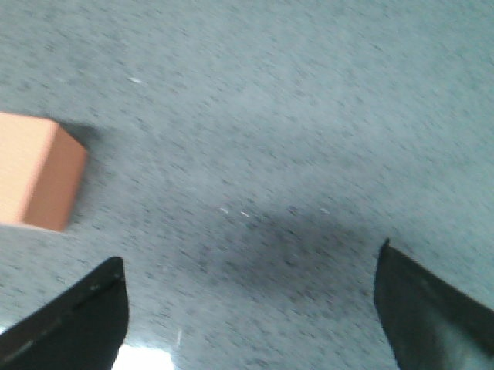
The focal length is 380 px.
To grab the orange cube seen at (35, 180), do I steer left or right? left
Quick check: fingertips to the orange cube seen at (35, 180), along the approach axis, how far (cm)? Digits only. 9.3
